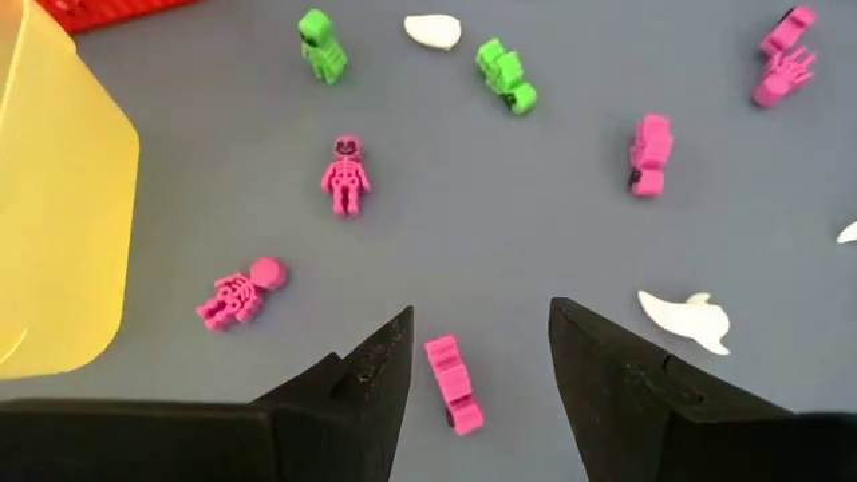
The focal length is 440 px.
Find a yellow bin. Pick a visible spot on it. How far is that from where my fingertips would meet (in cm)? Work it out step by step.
Where the fingertips would meet: at (472, 321), depth ≈ 11.0 cm
Yellow bin: at (60, 216), depth ≈ 13.9 cm
Forward = object depth - fingertip depth = 13.9 - 11.0 = 2.9 cm
Right of the fingertips ≈ -13.1 cm
Down from the fingertips ≈ -2.9 cm
Total distance = sqrt(forward^2 + right^2 + down^2) = sqrt(2.9^2 + (-13.1)^2 + (-2.9)^2) = 13.7 cm
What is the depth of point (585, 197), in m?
0.189
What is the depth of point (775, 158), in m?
0.197
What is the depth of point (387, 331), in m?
0.085
